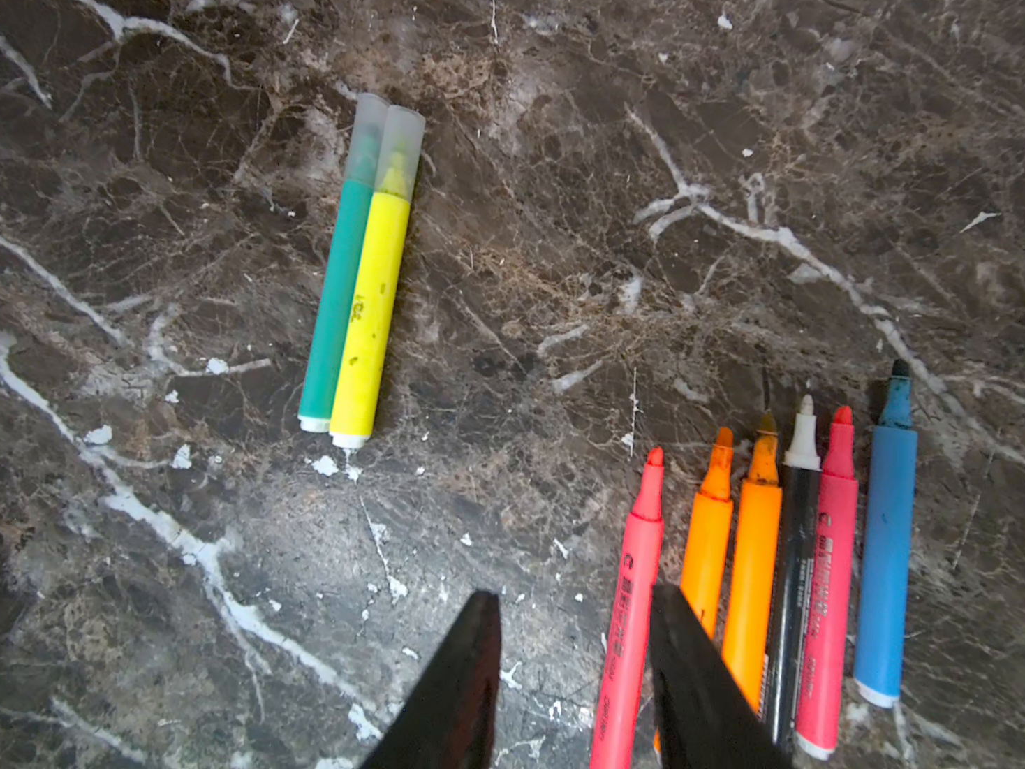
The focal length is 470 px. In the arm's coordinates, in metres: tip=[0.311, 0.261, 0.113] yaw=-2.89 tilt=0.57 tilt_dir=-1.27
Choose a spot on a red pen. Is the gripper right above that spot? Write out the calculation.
Red pen: pixel (639, 561)
Spot straight below the gripper: (583, 505)
Gap right in the image: about 0.022 m
Gap up in the image: about -0.017 m
Image right, in the arm's axes = (cos(yaw), sin(yaw)) = (cos(-2.89), sin(-2.89)) = (-0.969, -0.249)
Image up, in the arm's axes = (-sin(yaw), cos(yaw)) = (0.249, -0.969)
Move = gap right * image right + gap up * image up = 0.022 * (-0.969, -0.249) + (-0.017) * (0.249, -0.969) = (-0.026, 0.011) m
New position = tip + move = (0.311, 0.261) + (-0.026, 0.011) = (0.285, 0.272) m
Length of the move = sqrt((-0.026)^2 + 0.011^2) = 0.028 m
Lined up (within 0.02 m)? 0.028 >= 0.02, so no
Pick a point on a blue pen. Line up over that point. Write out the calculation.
Blue pen: pixel (894, 438)
Spot straight below the gripper: (583, 505)
Gap right in the image: about 0.122 m
Gap up in the image: about 0.028 m
Image right, in the arm's axes = (cos(yaw), sin(yaw)) = (cos(-2.89), sin(-2.89)) = (-0.969, -0.249)
Image up, in the arm's axes = (-sin(yaw), cos(yaw)) = (0.249, -0.969)
Move = gap right * image right + gap up * image up = 0.122 * (-0.969, -0.249) + 0.028 * (0.249, -0.969) = (-0.111, -0.058) m
New position = tip + move = (0.311, 0.261) + (-0.111, -0.058) = (0.200, 0.203) m
Length of the move = sqrt((-0.111)^2 + (-0.058)^2) = 0.125 m
Lined up to begin with (within 0.02 m)? 0.125 >= 0.02, so no
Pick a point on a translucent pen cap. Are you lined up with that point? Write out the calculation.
Translucent pen cap: pixel (406, 124)
Spot straight below the gripper: (583, 505)
Gap right in the image: about -0.076 m
Gap up in the image: about 0.147 m
Image right, in the arm's axes = (cos(yaw), sin(yaw)) = (cos(-2.89), sin(-2.89)) = (-0.969, -0.249)
Image up, in the arm's axes = (-sin(yaw), cos(yaw)) = (0.249, -0.969)
Move = gap right * image right + gap up * image up = -0.076 * (-0.969, -0.249) + 0.147 * (0.249, -0.969) = (0.110, -0.124) m
New position = tip + move = (0.311, 0.261) + (0.110, -0.124) = (0.421, 0.137) m
Length of the move = sqrt(0.110^2 + (-0.124)^2) = 0.166 m
Lined up (within 0.02 m)? 0.166 >= 0.02, so no
